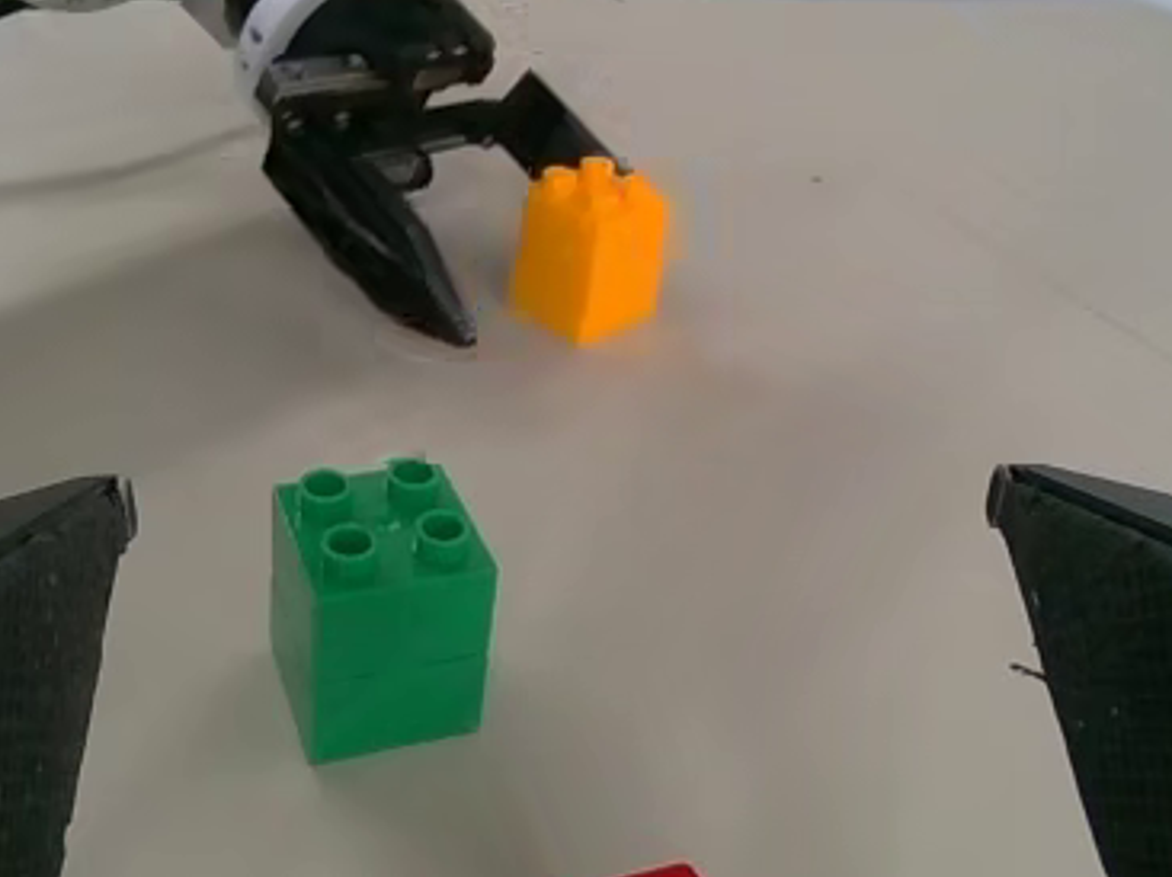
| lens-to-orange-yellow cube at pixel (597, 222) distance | 0.336 meters |
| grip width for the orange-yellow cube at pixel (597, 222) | 0.041 meters |
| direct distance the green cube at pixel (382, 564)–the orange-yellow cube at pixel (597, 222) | 0.155 meters |
